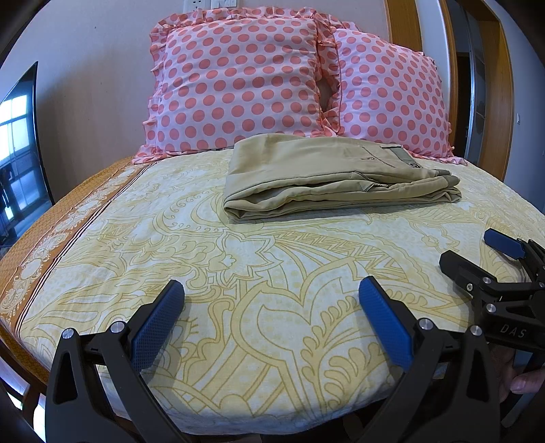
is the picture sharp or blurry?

mostly sharp and evenly lit

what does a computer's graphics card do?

it renders the images and video that get shown on the screen.

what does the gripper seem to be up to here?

it looks like someone is using a hand-held gripper to handle or fold the cloth on the bed.

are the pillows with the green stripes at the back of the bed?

they're at the back, but they have pink dots, not green stripes

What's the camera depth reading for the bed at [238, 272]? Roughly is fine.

13 cm.

